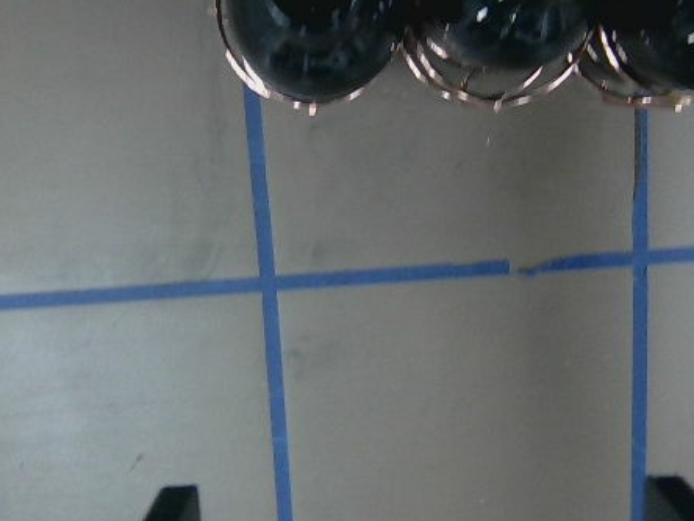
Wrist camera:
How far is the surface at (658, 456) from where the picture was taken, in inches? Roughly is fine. That's 19 in.
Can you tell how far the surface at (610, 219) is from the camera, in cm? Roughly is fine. Roughly 46 cm from the viewpoint.
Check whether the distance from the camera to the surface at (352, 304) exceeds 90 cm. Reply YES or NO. NO
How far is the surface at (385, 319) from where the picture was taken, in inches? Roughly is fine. 19 in from the camera.
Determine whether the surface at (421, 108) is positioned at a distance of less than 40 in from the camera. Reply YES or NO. YES
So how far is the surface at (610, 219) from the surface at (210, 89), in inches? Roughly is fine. My estimate is 10 in.
